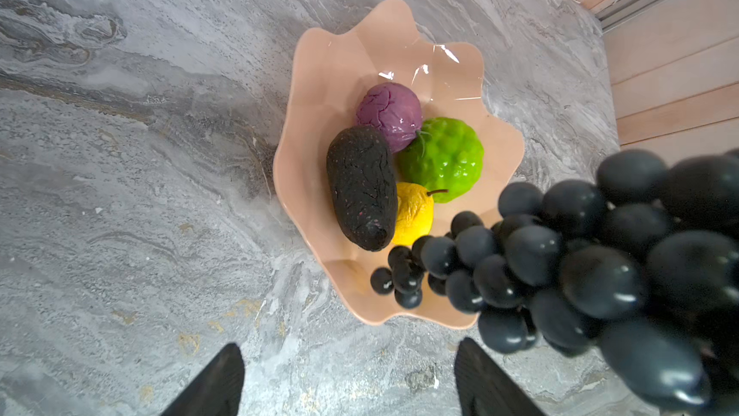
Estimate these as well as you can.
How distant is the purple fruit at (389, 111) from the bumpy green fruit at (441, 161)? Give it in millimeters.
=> Roughly 58 mm.
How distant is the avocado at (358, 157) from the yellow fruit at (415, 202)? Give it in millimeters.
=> Roughly 61 mm.
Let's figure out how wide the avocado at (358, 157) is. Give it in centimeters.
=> It's about 4.8 cm across.
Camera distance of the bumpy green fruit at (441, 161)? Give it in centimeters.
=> Estimated at 24.0 cm.
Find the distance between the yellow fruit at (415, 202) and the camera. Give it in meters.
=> The camera is 0.233 m from the yellow fruit at (415, 202).
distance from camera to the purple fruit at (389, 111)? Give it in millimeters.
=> Around 237 mm.
